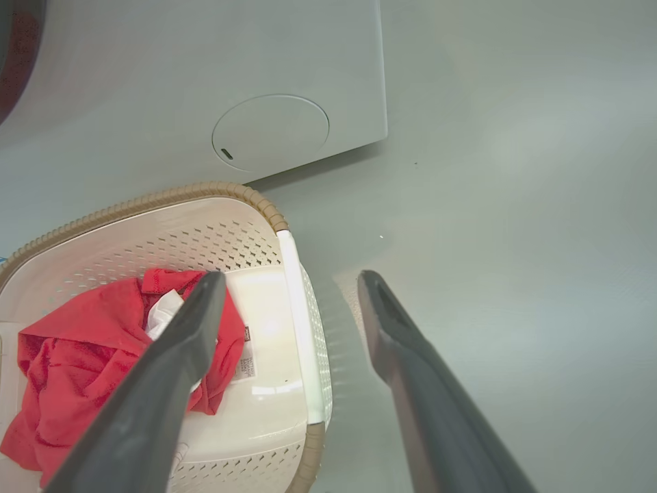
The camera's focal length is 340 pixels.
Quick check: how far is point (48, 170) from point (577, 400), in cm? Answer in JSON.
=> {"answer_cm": 50}
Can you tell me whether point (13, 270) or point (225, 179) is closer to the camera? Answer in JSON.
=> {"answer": "point (13, 270)"}
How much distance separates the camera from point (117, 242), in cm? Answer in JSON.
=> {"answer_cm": 28}
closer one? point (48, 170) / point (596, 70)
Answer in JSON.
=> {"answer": "point (48, 170)"}
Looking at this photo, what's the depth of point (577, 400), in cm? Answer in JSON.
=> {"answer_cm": 27}
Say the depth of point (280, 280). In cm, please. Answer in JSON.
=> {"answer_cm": 35}
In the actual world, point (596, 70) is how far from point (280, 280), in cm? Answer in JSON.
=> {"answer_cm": 38}
